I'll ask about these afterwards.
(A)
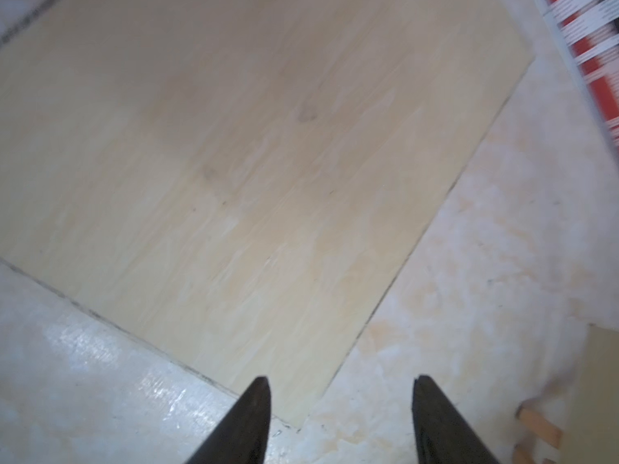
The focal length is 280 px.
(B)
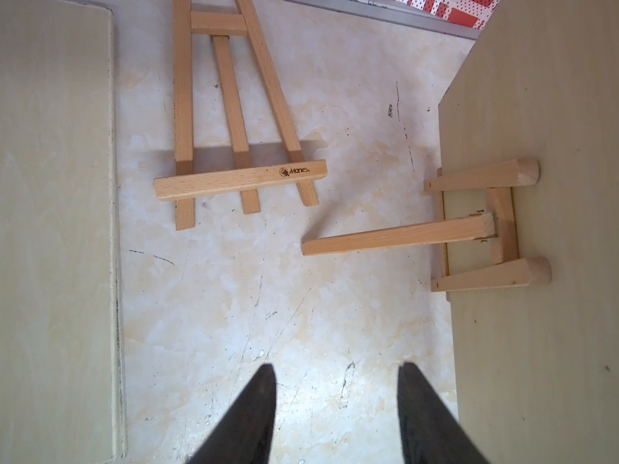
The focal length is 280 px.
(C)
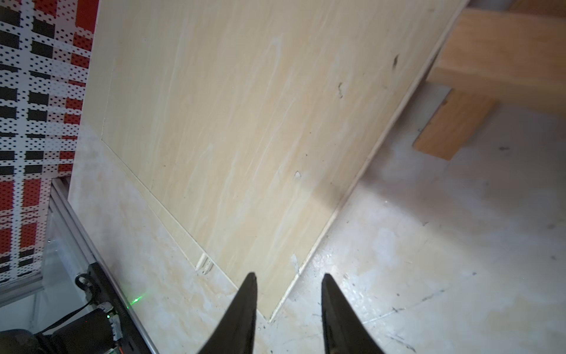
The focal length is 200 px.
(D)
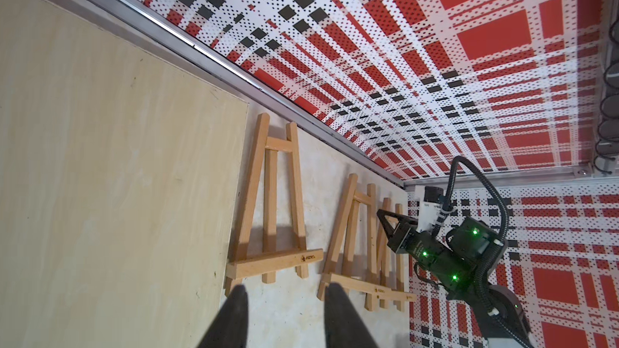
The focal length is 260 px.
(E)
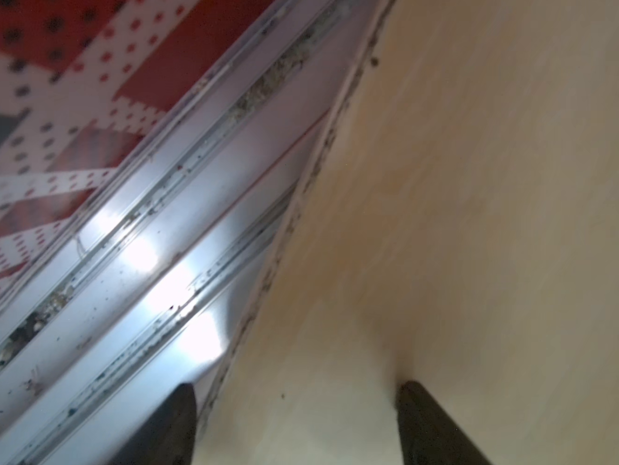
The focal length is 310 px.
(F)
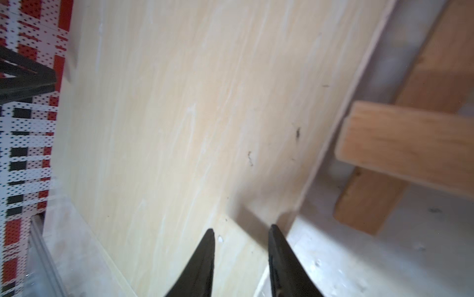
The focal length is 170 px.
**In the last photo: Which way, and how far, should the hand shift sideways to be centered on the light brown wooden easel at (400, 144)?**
right: 0.052 meters

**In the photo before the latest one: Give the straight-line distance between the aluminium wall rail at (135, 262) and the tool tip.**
0.094 meters

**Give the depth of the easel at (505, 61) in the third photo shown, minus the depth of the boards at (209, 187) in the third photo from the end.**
-0.301 meters

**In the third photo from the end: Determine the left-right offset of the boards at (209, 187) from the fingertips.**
left: 0.110 meters

